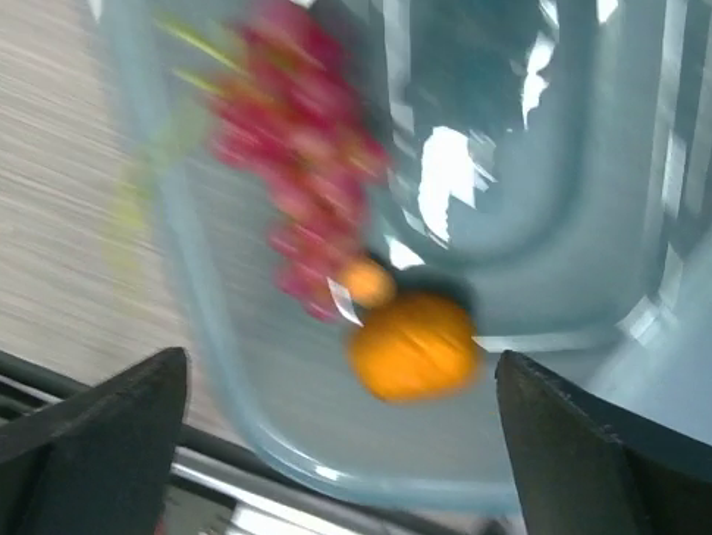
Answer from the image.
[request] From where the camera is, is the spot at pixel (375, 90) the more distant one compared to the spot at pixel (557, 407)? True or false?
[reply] True
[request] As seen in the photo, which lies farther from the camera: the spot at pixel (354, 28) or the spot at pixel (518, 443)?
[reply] The spot at pixel (354, 28)
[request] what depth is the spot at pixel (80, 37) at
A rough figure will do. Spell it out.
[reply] Twenty-eight centimetres
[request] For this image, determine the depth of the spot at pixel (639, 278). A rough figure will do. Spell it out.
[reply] Thirty centimetres
